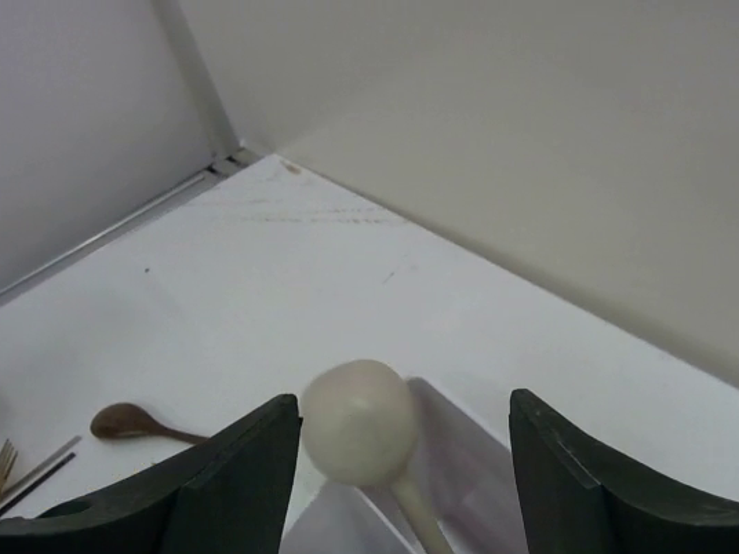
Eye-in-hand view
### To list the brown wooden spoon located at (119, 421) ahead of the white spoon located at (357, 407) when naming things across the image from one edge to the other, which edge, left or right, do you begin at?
left

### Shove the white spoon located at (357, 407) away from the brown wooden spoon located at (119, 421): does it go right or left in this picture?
right

